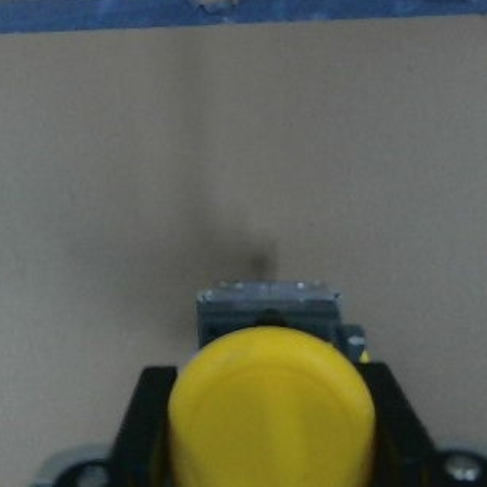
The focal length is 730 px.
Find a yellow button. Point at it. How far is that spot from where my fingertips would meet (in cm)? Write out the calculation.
Where the fingertips would meet: pixel (261, 410), depth ~ 16.0 cm
Yellow button: pixel (272, 416), depth ~ 13.7 cm
Ahead = object depth - fingertip depth = 13.7 - 16.0 = -2.3 cm
Right of the fingertips ~ 0.0 cm
Down from the fingertips ~ -0.7 cm
Total distance = sqrt(ahead**2 + right**2 + down**2) = sqrt((-2.3)**2 + 0.0**2 + (-0.7)**2) = 2.4 cm
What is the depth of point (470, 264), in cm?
21.9
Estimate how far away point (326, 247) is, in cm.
21.9
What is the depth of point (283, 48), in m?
0.21
